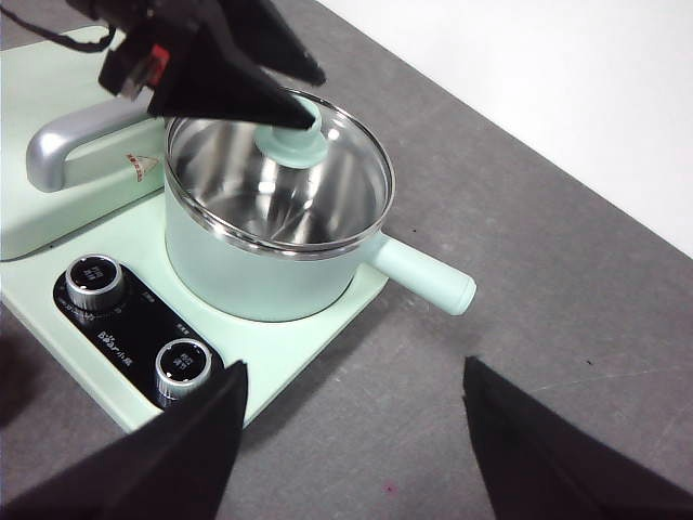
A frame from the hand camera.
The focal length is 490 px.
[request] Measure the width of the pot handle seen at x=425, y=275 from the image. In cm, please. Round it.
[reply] About 3 centimeters across.
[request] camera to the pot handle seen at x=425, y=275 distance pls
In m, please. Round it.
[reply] That's 0.35 meters.
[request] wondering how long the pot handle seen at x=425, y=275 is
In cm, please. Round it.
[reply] It measures roughly 8 centimeters.
